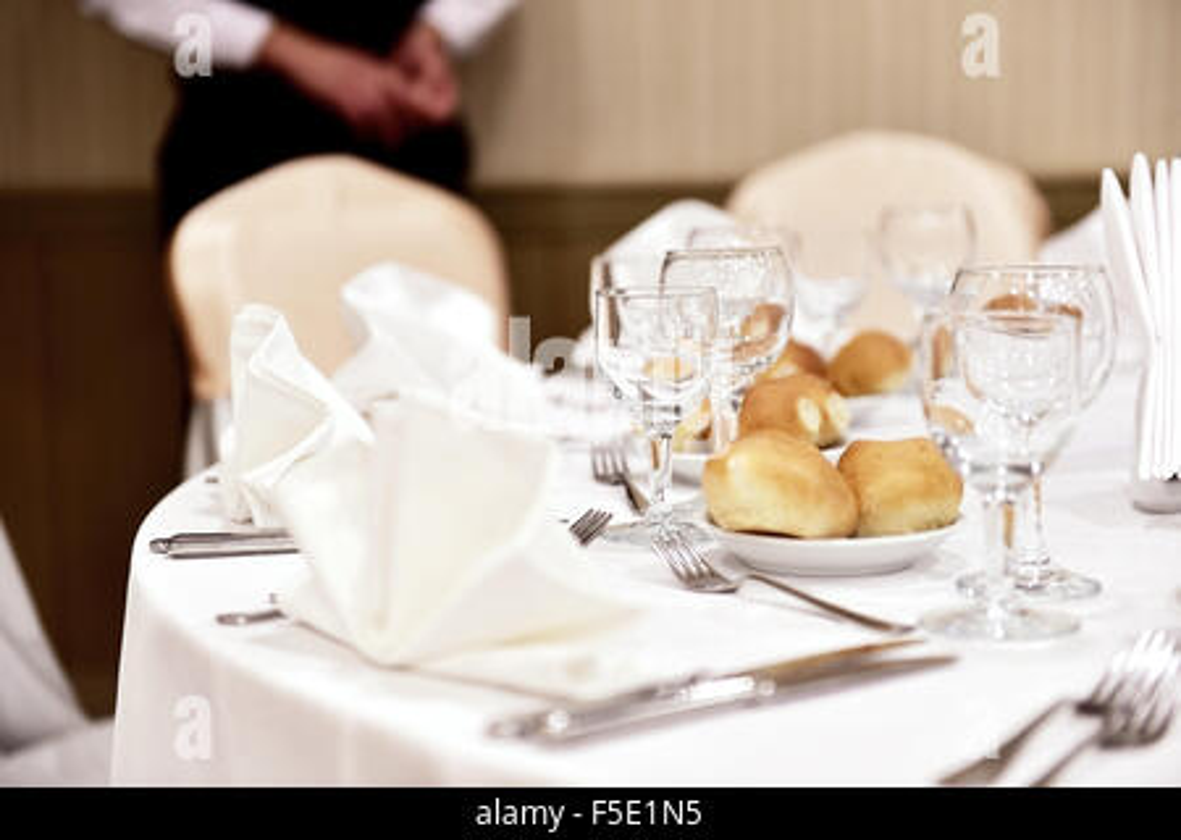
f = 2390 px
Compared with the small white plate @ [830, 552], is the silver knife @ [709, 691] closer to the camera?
Yes

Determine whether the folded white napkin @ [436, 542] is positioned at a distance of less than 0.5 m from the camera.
No

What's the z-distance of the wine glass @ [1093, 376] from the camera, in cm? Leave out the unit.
118.9

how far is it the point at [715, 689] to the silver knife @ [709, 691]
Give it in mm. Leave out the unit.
4

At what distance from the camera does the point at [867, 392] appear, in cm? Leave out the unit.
180.3

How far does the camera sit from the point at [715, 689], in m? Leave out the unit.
1.052

